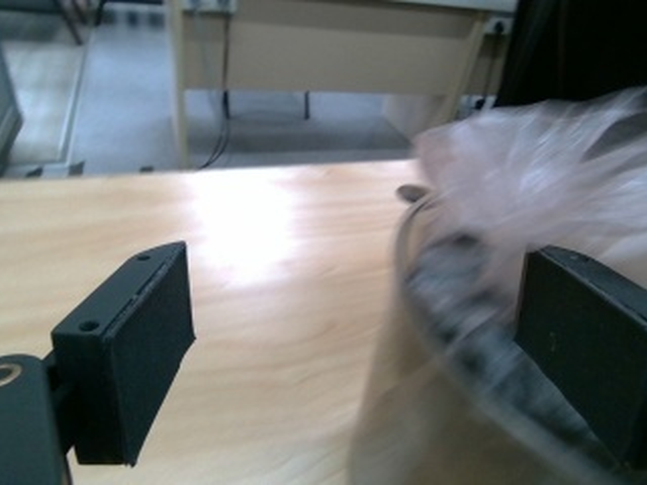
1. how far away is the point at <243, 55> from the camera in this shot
151.6 cm
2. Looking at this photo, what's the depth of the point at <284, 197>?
47.7 cm
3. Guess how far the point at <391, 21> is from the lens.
163.0 cm
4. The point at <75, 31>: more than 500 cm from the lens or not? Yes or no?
No
